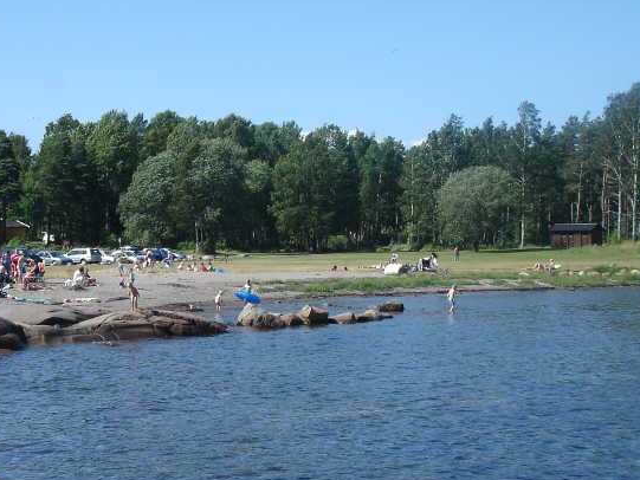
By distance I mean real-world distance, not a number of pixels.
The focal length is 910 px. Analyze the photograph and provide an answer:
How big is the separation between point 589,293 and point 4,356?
165 ft

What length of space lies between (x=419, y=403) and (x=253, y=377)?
6.93m

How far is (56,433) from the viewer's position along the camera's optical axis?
22.2 m

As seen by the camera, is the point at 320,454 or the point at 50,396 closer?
the point at 320,454

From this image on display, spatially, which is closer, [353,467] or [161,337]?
[353,467]

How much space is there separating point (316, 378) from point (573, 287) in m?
49.8

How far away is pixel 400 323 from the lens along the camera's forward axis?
51864 millimetres

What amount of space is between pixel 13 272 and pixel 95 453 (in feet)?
157

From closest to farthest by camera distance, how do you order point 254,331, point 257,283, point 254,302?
point 254,331, point 254,302, point 257,283

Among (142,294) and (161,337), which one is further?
(142,294)

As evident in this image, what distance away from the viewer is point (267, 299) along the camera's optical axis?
63378mm

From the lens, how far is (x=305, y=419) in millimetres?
24618

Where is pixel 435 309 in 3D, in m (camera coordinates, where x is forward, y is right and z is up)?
(60.59, 7.41, -4.52)

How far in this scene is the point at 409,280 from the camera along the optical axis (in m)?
75.3

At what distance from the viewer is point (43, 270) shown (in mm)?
63748

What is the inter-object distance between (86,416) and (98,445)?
11.5 feet

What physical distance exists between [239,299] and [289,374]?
27.7 metres

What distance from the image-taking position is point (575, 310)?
60115 millimetres

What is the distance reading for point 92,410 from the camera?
25114 mm

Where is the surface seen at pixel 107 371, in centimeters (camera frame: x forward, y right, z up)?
(3266, -776, -483)

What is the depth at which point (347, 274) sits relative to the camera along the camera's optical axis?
265 feet

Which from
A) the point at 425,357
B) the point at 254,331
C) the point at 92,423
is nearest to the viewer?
the point at 92,423

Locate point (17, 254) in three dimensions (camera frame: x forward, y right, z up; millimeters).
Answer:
(70065, -23935, -1195)
